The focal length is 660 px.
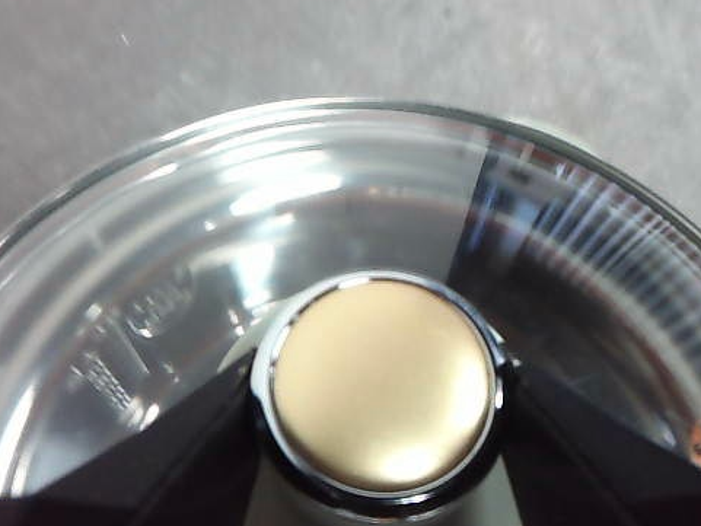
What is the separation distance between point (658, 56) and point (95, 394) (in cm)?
43.9

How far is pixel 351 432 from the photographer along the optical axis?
10.2 centimetres

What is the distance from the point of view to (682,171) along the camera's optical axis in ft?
1.36

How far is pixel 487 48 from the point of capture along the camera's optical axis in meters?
0.46

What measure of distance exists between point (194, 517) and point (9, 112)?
404 millimetres

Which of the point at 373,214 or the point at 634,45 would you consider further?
the point at 634,45

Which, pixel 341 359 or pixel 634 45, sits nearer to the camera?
pixel 341 359

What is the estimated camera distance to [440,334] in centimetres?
11.1

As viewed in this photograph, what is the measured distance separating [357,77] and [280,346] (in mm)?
363

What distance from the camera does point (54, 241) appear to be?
0.19 meters

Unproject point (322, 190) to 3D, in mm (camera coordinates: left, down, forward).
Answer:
(9, -23, 212)

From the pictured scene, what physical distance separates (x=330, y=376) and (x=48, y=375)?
116 mm

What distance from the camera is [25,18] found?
1.531 feet

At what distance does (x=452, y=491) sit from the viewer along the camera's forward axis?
0.10 meters

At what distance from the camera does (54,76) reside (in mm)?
440

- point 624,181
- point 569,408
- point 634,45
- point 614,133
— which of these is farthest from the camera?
point 634,45

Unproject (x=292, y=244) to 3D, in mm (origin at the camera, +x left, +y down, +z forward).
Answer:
(19, -6, 212)

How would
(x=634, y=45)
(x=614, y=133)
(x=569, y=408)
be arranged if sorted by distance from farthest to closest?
(x=634, y=45) > (x=614, y=133) > (x=569, y=408)

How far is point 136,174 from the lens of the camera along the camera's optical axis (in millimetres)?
199

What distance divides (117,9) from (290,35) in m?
0.12

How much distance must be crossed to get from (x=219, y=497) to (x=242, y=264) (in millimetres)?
115

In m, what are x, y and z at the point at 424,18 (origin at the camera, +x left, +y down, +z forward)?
(-0.055, -0.180, 0.478)

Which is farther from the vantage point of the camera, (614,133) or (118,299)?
(614,133)
